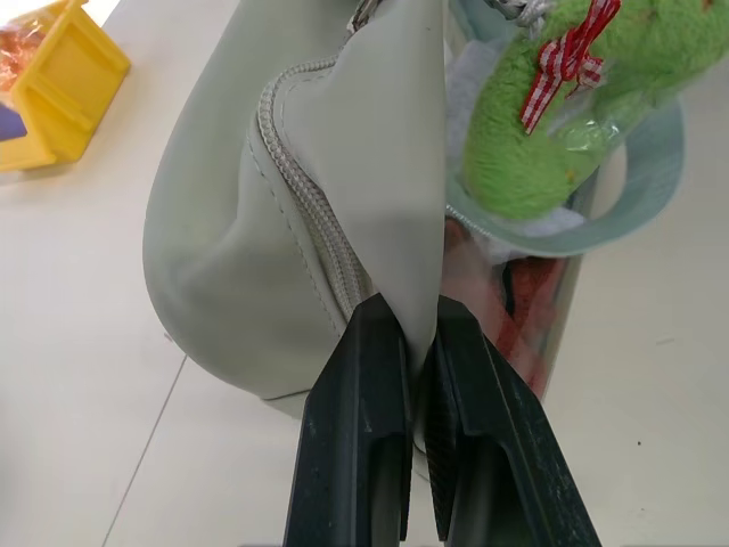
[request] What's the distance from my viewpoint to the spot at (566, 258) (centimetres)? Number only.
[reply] 19.4
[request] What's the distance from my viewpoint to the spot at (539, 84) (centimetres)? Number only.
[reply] 14.7
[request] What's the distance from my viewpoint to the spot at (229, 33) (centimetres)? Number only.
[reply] 13.3
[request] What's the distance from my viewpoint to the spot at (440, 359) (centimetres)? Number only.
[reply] 6.7
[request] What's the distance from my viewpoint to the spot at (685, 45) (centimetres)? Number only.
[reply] 13.1
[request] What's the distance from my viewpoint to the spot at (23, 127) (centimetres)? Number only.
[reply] 43.6
